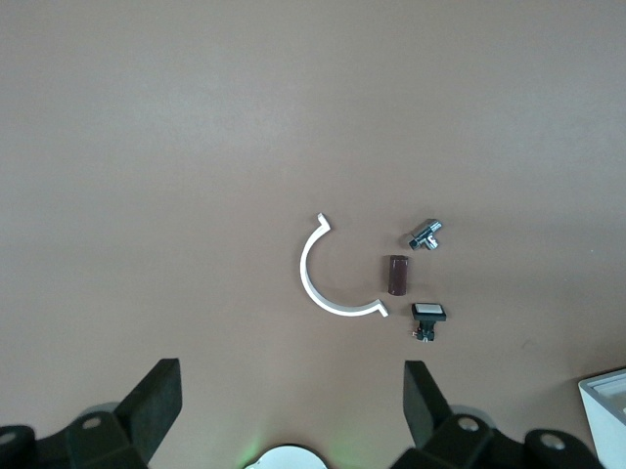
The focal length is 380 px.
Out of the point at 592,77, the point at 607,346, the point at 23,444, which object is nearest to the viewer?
the point at 23,444

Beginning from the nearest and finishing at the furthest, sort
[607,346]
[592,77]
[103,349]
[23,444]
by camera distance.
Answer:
[23,444] → [592,77] → [607,346] → [103,349]

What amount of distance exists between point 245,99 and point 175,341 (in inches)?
17.35

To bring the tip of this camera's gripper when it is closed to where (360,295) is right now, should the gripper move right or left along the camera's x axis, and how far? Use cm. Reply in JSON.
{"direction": "right", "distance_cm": 8.5}

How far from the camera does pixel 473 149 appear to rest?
58.2 cm

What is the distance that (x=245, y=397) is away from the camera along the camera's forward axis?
0.700 m

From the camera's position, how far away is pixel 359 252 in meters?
0.628

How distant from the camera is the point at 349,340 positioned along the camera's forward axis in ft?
2.173

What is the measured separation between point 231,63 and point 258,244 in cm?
28.7

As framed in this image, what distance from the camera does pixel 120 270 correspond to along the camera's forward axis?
2.180ft

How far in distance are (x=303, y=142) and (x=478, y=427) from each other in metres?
0.539

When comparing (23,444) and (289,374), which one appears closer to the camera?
(23,444)

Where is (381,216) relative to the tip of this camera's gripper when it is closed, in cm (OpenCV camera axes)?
(11.7, -9.8, 44.9)

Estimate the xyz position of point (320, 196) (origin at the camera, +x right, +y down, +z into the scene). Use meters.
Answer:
(0.007, -0.068, 0.614)

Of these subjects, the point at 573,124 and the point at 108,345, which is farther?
the point at 108,345

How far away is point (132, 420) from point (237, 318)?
1.859ft

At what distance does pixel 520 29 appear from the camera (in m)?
0.543

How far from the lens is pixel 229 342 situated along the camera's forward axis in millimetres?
679

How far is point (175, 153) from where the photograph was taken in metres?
0.615

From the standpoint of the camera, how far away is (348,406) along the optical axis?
690mm

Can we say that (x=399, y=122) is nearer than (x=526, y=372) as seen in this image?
Yes

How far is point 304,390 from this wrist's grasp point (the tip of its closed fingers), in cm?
56.7

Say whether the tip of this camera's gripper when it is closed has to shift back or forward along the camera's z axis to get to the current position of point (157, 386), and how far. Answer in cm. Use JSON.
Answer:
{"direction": "back", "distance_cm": 3.6}

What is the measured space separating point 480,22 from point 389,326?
1.608ft

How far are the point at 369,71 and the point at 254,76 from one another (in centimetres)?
17.5

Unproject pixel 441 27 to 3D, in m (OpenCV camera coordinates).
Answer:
(0.183, -0.308, 0.549)

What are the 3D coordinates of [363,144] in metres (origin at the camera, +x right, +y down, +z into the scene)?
(0.074, -0.148, 0.592)
